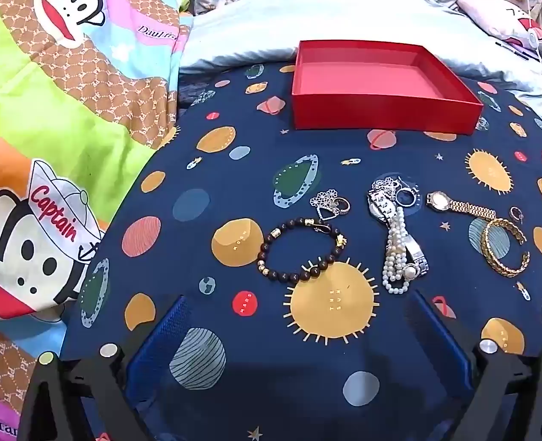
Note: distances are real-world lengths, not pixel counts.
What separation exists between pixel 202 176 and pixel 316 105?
15.0 centimetres

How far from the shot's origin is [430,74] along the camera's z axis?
1.152 ft

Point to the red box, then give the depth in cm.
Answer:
(382, 85), 35.5 cm

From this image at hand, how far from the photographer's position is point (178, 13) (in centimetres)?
56.6

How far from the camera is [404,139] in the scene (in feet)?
0.88

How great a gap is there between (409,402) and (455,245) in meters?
0.14

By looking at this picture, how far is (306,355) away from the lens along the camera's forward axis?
0.529ft

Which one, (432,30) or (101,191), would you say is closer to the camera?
(101,191)

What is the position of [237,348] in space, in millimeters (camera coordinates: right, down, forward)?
(-26, 91, 171)

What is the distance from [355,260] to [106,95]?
457mm

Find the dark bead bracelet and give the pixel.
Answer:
(301, 250)

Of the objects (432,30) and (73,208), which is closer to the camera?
(73,208)

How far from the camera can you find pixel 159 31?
1.634 ft

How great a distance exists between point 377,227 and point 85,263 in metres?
0.34

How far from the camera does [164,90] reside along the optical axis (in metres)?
0.41

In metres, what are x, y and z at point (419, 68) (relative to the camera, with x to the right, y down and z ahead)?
(0.281, -0.296, 0.386)

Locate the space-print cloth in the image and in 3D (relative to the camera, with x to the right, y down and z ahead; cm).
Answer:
[219, 392], at (-3.9, 11.9, 15.3)

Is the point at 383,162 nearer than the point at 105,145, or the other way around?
the point at 383,162

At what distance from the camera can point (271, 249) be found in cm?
21.7

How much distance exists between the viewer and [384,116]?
0.27 metres
